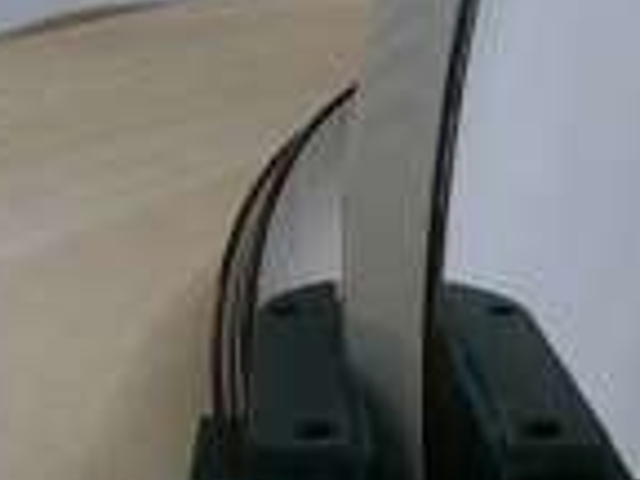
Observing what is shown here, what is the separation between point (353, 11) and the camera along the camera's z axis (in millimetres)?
274

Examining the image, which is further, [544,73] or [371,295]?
[544,73]

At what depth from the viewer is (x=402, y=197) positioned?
0.279ft

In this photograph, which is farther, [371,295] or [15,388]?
[15,388]

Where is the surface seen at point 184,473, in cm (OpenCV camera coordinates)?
(-2.5, 4.3, 17.4)

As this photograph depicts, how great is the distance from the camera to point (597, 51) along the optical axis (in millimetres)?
161

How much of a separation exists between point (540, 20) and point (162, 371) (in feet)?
0.305

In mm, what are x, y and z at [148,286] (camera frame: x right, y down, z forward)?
(-34, 9, 191)

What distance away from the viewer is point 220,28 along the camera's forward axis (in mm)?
241

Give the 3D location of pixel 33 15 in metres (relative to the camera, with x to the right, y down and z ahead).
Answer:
(-0.062, -0.048, 0.210)

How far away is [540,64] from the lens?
0.147 m

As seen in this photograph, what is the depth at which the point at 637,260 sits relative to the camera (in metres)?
0.171

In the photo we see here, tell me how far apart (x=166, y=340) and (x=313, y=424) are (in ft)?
0.371

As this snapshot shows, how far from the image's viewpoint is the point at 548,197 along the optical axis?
15.4 centimetres

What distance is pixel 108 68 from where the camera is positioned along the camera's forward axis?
21.6 cm

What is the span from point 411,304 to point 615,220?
9.5cm

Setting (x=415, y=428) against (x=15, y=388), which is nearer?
(x=415, y=428)

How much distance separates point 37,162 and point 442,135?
129mm

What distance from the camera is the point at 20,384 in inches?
6.56

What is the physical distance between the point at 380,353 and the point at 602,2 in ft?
0.313
